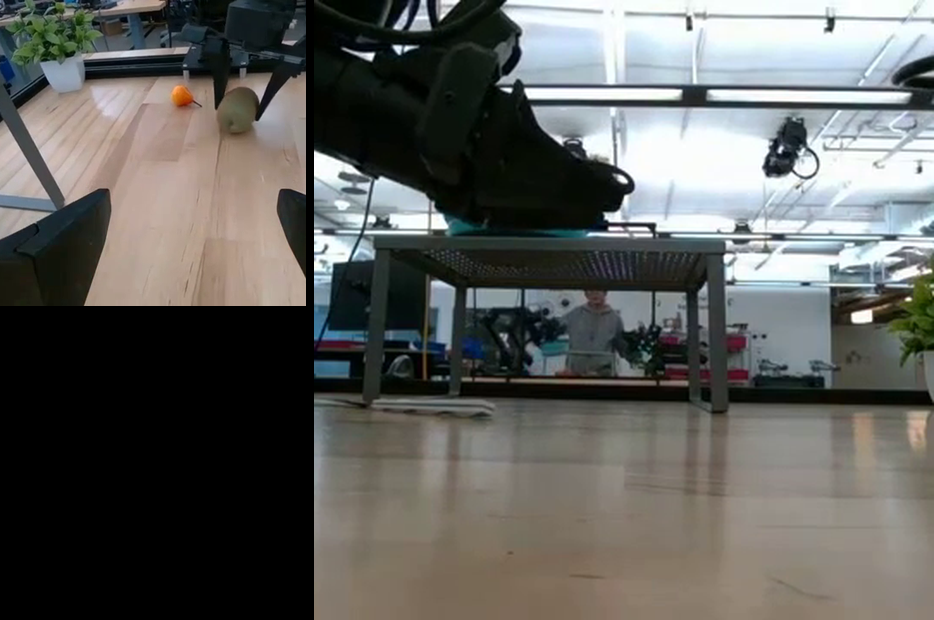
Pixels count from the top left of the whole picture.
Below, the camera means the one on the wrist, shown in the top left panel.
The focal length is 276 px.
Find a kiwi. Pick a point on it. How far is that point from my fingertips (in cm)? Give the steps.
Where the fingertips would meet: at (197, 204), depth ≈ 11.0 cm
Kiwi: at (239, 109), depth ≈ 35.3 cm
Ahead = object depth - fingertip depth = 35.3 - 11.0 = 24.3 cm
Right of the fingertips ≈ 7.7 cm
Down from the fingertips ≈ -7.9 cm
Distance = sqrt(ahead^2 + right^2 + down^2) = sqrt(24.3^2 + 7.7^2 + (-7.9)^2) = 26.7 cm
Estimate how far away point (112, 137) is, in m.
0.402
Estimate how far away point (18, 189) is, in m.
0.334
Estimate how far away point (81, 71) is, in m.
0.551
